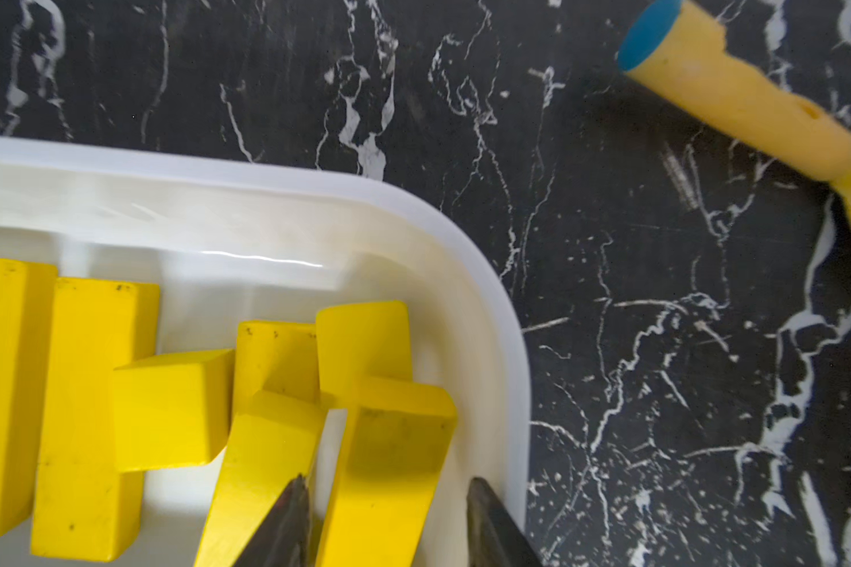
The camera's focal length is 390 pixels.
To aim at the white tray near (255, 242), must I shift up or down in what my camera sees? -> up
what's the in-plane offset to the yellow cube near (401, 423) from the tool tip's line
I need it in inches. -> right 0.1 inches; up 0.2 inches
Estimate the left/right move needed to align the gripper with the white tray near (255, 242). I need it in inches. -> left 2.0 inches
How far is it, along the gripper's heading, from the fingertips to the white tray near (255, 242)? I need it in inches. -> around 2.8 inches
